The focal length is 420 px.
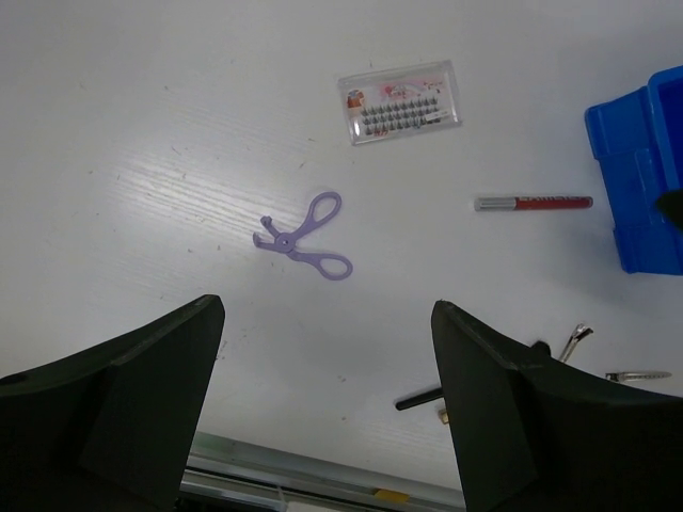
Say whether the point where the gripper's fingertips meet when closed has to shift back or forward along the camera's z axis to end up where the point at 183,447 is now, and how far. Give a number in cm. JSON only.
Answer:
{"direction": "back", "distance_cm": 3.3}

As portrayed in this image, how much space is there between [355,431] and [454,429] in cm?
32.1

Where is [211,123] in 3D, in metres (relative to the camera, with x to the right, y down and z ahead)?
(-0.120, -0.127, 0.387)

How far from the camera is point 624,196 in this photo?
1.422ft

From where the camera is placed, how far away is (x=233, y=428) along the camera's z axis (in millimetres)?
397

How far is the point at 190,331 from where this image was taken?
120mm

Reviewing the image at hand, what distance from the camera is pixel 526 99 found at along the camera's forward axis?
1.443 ft

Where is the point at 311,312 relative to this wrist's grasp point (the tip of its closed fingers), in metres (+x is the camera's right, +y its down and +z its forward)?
(-0.023, 0.034, 0.258)

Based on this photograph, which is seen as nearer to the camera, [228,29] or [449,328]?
[449,328]

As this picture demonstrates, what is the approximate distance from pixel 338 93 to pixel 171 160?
0.170 m

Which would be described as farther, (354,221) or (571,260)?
(571,260)

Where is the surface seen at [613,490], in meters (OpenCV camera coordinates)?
(0.036, 0.031, 0.055)

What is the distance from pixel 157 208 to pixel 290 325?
16.4 cm

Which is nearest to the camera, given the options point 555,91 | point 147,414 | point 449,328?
point 147,414

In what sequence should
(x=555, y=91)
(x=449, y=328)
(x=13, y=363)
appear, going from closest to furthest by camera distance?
(x=449, y=328) → (x=13, y=363) → (x=555, y=91)

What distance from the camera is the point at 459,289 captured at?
0.432m

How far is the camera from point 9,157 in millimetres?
359

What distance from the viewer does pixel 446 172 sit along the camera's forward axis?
42.7cm

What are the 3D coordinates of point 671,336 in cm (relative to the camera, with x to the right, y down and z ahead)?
(38.1, 8.9, 47.9)

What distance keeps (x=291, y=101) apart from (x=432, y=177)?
0.516 feet

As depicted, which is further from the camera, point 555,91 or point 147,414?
point 555,91

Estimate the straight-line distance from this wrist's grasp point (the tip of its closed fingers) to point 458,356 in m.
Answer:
0.052

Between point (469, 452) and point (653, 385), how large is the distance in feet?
1.647

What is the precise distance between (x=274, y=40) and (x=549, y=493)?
42.0cm

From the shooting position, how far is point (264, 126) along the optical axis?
395mm

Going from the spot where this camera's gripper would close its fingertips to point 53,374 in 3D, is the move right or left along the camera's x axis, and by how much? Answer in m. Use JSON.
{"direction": "left", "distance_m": 0.048}

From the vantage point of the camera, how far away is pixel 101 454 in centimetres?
7.7
